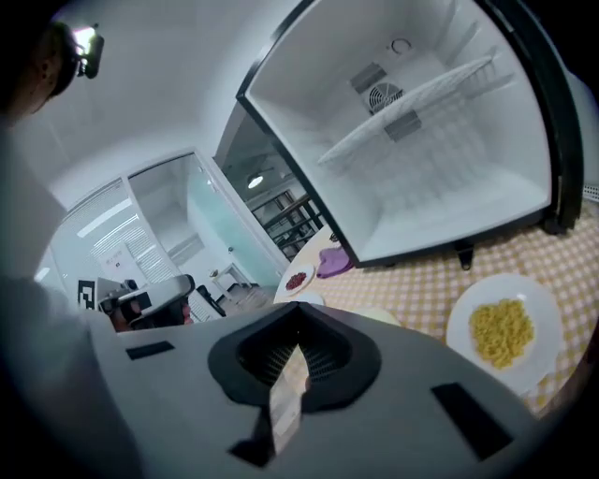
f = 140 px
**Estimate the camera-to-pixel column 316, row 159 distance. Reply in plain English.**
It's 26.5 cm away.

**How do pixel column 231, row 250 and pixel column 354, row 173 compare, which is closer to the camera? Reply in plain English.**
Pixel column 354, row 173 is closest.

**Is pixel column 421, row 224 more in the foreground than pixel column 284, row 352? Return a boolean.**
False

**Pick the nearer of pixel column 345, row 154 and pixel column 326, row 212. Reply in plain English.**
Pixel column 326, row 212 is nearer the lens.

